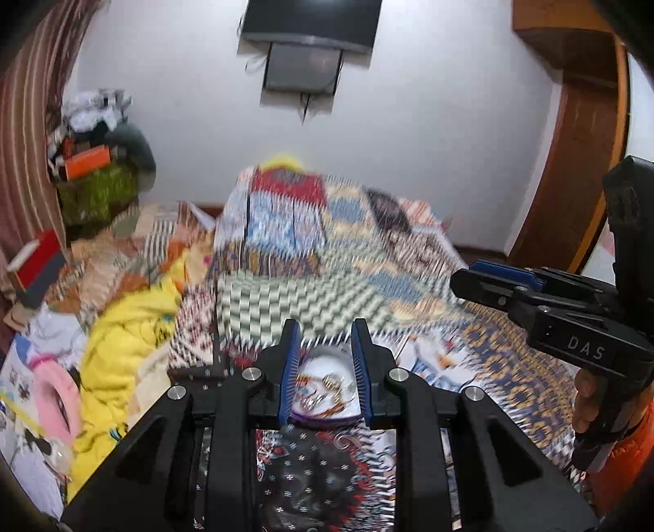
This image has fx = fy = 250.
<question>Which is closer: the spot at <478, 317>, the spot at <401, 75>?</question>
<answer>The spot at <478, 317>.</answer>
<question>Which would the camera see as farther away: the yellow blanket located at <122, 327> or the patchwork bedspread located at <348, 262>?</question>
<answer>The patchwork bedspread.</answer>
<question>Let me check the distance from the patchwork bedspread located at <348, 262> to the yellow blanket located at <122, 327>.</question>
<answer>Roughly 0.475 m.</answer>
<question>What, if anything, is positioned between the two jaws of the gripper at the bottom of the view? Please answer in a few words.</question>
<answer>An open container of jewelry</answer>
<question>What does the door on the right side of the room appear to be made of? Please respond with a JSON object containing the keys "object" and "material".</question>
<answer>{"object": "door", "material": "wood"}</answer>
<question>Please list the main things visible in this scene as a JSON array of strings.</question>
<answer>["bed covering", "yellow fabric", "container of jewelry", "pink ring-shaped item", "wall-mounted screen", "striped curtain", "door", "black gripper", "human hand"]</answer>
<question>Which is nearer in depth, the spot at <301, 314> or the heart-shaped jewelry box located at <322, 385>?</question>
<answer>The heart-shaped jewelry box located at <322, 385>.</answer>
